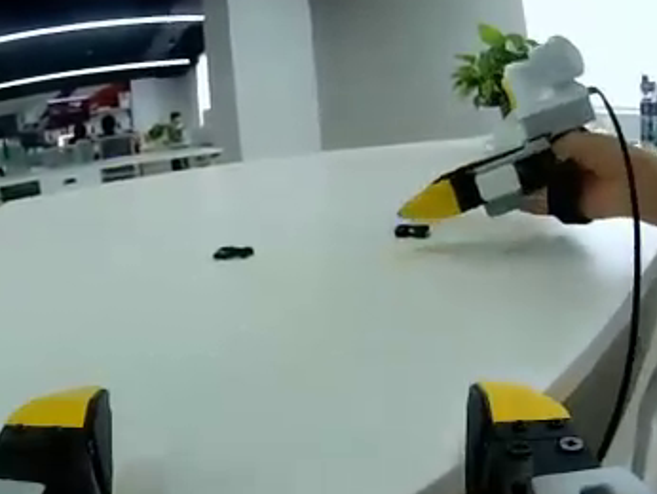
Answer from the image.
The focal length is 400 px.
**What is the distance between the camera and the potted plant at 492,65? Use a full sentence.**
From where the picture was taken, the potted plant at 492,65 is about 100.8 cm away.

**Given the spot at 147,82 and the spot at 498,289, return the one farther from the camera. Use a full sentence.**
Given the spot at 147,82 and the spot at 498,289, the farther one from the lens is the spot at 147,82.

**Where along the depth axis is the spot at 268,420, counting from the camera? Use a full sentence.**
The depth at the spot at 268,420 is 14.0 cm.

